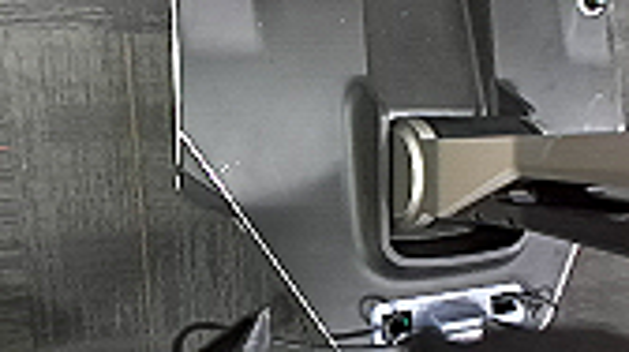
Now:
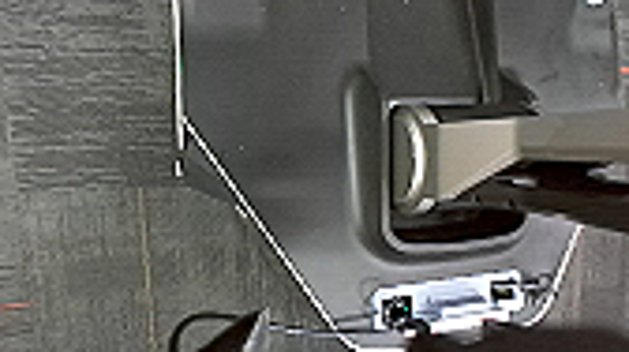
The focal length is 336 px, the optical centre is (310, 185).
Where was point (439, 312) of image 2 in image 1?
[439, 327]
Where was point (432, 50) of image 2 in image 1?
[429, 62]
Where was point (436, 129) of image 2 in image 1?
[435, 144]
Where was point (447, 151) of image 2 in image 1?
[445, 167]
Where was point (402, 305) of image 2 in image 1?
[402, 320]
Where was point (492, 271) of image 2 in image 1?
[492, 284]
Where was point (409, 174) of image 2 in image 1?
[409, 189]
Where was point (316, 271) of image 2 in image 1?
[314, 285]
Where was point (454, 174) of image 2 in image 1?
[453, 190]
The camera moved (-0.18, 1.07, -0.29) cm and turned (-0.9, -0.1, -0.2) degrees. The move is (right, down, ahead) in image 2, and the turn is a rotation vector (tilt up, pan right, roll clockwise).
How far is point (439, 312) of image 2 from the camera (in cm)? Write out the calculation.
Same point in image 1: (439, 327)
Lens distortion: small
Corrected for the turn = (439, 327) rotated by (0.9, 0.1, 0.2) degrees = (438, 321)
Parallax in y = 321 - 312 = 9 px, too small to triangulate
Depth by eye: about 40.6 cm
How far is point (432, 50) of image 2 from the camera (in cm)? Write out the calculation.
Same point in image 1: (429, 62)
Lens distortion: small
Corrected for the turn = (429, 62) rotated by (0.9, 0.1, 0.2) degrees = (431, 56)
Parallax in y = 56 - 50 = 6 px, too small to triangulate
Depth by eye: about 47.3 cm
